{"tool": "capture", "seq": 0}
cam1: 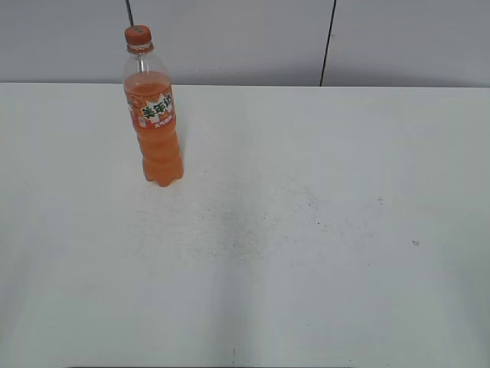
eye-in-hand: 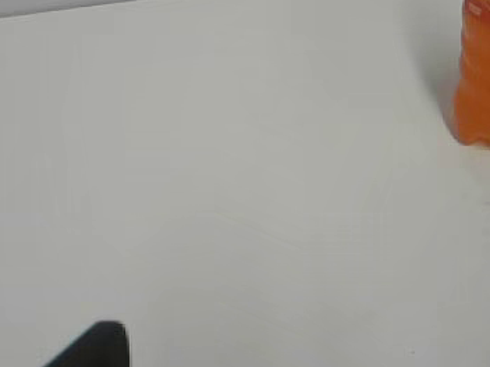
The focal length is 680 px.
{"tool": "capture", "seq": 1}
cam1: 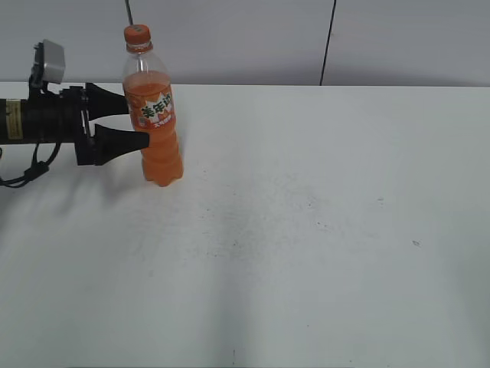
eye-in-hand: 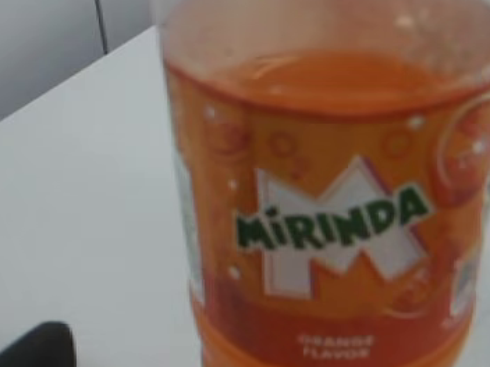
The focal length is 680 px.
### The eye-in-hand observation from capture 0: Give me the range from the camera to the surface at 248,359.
0.406 m

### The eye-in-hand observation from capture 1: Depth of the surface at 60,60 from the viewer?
0.482 m

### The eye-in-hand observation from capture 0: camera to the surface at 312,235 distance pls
0.465 m

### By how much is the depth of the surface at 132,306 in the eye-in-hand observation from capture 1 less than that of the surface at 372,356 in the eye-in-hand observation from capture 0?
0.127 m

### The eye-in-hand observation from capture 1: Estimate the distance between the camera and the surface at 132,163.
0.344 m

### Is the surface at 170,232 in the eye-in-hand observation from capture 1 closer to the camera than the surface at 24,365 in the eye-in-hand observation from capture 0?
Yes

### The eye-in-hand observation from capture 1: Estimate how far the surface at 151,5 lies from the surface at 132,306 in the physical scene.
0.332 m

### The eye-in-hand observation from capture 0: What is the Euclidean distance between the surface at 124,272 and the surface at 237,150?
0.132 m

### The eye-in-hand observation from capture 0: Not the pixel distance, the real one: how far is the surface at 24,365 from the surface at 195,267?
0.117 m

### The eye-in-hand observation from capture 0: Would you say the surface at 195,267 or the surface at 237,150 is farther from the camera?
The surface at 237,150

